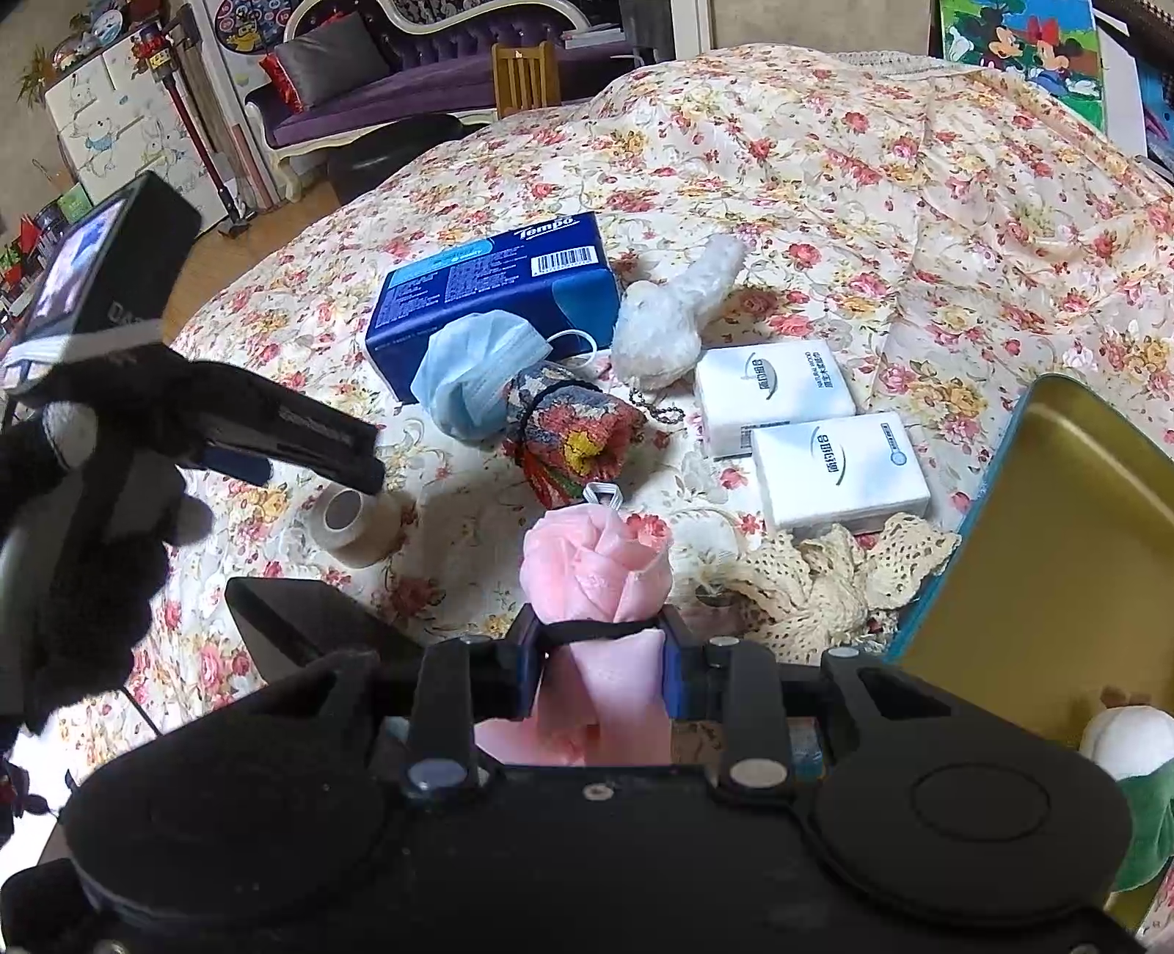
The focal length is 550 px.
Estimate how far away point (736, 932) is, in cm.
3.4
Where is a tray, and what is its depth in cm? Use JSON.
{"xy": [1054, 604], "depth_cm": 19.1}
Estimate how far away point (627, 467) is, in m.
0.274
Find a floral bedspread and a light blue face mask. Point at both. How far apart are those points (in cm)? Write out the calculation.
Floral bedspread: at (963, 240), depth ≈ 35.9 cm
Light blue face mask: at (475, 356), depth ≈ 28.0 cm
Offset in the image plane ≈ 40.2 cm
Depth offset = 35.9 − 28.0 = 7.9 cm
Straight-line distance = √(offset in the image plane² + depth offset²) = √(40.2² + 7.9²) = 41.0 cm
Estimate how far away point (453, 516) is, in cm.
27.9
